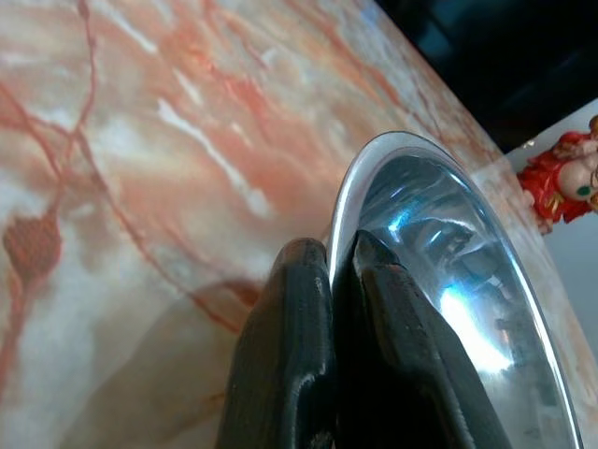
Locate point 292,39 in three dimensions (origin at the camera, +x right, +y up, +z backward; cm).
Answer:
(-0.9, 16.4, -32.6)

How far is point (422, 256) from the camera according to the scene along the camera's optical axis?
0.597 feet

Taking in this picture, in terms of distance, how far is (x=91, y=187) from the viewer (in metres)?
0.13

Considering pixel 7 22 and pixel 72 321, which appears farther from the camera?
pixel 7 22

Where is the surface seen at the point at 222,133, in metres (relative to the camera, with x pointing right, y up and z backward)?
(-0.042, 0.050, -0.198)

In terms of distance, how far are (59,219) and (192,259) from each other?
0.151 ft

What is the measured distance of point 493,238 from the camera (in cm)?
19.0

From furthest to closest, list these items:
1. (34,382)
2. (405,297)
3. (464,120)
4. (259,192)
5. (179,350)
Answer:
1. (464,120)
2. (259,192)
3. (179,350)
4. (34,382)
5. (405,297)

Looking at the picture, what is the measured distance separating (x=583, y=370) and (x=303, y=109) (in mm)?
414

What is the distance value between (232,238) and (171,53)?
4.42 inches

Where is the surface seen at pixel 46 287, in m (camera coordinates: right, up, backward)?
(-0.073, -0.017, -0.107)

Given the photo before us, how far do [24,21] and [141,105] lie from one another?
5.1 centimetres

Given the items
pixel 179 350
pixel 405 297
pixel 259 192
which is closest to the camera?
pixel 405 297

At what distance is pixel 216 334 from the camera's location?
0.447 ft

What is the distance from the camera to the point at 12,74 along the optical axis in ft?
0.45

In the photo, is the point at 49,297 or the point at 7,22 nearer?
the point at 49,297

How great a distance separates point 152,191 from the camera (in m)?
0.15

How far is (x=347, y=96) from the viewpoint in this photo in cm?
34.5

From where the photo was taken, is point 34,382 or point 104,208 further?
point 104,208

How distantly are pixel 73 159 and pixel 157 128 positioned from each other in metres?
0.04

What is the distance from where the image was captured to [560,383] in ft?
0.60

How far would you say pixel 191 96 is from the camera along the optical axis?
195 mm

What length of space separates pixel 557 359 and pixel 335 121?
0.699 feet
